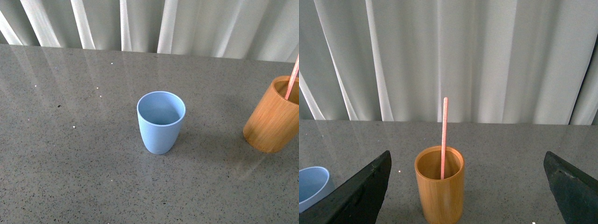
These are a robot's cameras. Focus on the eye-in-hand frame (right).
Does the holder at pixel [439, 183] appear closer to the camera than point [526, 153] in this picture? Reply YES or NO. YES.
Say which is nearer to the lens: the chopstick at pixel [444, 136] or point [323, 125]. The chopstick at pixel [444, 136].
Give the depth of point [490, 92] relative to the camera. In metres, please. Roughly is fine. 0.60 m.
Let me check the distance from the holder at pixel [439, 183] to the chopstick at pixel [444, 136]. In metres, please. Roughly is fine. 0.08 m.
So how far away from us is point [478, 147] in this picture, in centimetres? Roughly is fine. 55 cm.
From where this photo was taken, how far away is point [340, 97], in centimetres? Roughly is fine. 66 cm.
